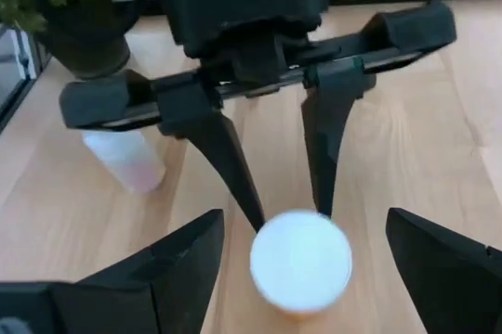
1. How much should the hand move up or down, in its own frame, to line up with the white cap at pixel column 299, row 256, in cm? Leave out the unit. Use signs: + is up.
-2.8
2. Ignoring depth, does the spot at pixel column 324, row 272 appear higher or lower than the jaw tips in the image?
lower
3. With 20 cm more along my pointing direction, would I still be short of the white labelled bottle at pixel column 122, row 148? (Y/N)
N
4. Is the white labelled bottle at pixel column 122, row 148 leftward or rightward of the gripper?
left
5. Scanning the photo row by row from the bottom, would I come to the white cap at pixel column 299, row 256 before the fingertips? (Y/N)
Y
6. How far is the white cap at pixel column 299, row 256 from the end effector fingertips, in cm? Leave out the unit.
3.2
